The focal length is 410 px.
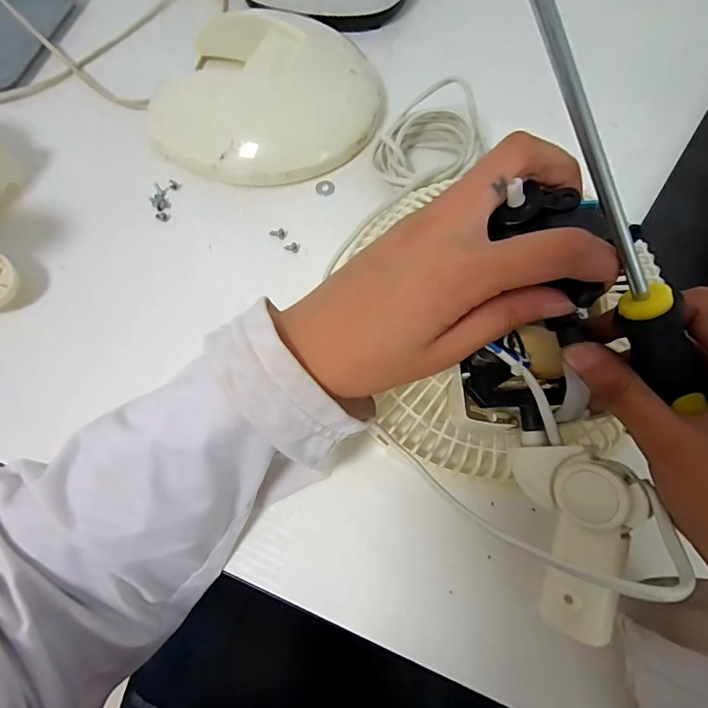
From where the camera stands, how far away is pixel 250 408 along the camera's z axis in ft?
0.56

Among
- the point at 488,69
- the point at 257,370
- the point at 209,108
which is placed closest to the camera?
the point at 257,370

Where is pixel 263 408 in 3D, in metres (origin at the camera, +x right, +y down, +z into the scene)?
(-0.038, 0.023, 0.171)

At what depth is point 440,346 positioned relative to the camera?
0.17 m

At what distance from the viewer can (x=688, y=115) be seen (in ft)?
1.25

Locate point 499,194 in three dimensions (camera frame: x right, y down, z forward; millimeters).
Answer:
(53, -59, 153)

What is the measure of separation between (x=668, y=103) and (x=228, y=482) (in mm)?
504

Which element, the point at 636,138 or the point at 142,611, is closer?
the point at 142,611

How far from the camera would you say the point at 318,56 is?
33.9 cm

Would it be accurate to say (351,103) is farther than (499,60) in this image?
No

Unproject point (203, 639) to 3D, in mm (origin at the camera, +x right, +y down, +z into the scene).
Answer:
(-142, 269, 382)

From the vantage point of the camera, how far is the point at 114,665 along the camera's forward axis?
0.763ft

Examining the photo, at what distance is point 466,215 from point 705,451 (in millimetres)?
122

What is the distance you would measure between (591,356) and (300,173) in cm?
27.0

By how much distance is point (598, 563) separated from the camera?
0.18m

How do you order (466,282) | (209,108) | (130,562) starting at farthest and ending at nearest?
(209,108)
(130,562)
(466,282)

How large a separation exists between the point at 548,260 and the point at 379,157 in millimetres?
237

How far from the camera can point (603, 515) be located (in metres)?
0.17

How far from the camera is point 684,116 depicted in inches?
14.92

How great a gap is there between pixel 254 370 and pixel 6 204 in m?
0.33

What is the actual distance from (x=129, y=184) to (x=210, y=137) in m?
0.08

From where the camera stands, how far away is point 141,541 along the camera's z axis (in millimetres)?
189

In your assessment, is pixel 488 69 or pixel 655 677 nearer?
pixel 655 677
